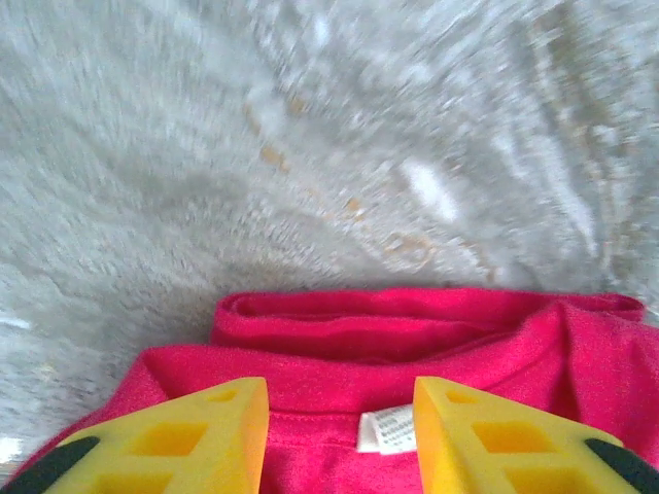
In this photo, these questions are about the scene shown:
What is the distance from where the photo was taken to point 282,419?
0.125m

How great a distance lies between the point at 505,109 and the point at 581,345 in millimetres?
102

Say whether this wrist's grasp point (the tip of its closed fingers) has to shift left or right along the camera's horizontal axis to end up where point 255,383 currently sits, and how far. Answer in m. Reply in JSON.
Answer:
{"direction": "left", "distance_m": 0.018}

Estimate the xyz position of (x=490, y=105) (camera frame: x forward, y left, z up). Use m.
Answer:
(0.161, -0.063, 0.057)

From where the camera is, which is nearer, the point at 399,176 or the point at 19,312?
the point at 19,312

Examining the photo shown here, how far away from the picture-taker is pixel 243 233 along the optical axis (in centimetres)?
13.7

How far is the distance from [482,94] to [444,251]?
6.4 cm

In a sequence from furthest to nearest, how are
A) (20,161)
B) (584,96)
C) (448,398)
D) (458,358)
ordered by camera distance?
(584,96), (458,358), (20,161), (448,398)

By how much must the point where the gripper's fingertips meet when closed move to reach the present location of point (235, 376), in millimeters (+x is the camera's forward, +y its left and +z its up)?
(30, 31, -4)

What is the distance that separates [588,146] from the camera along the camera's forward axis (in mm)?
183

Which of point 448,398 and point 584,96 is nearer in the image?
point 448,398

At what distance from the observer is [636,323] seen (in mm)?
178

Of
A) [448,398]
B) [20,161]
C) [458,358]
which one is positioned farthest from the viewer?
[458,358]

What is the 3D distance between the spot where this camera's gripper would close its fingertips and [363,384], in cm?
4.4

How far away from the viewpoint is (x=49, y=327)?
0.401 feet

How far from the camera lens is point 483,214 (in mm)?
169

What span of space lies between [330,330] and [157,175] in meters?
0.075

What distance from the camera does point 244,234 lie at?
5.40 inches

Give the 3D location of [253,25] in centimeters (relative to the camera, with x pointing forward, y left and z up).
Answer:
(12.6, 2.5, 7.0)

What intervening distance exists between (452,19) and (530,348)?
5.10 inches

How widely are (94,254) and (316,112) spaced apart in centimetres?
8.4

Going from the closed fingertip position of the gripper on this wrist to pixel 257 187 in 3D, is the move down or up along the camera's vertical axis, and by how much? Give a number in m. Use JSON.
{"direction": "up", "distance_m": 0.055}

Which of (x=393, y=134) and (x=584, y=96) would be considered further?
(x=584, y=96)

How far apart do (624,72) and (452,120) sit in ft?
0.311

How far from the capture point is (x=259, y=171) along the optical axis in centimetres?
13.5

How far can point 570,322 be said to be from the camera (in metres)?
0.165

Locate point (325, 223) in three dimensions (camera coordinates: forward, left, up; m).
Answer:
(0.146, 0.003, 0.009)
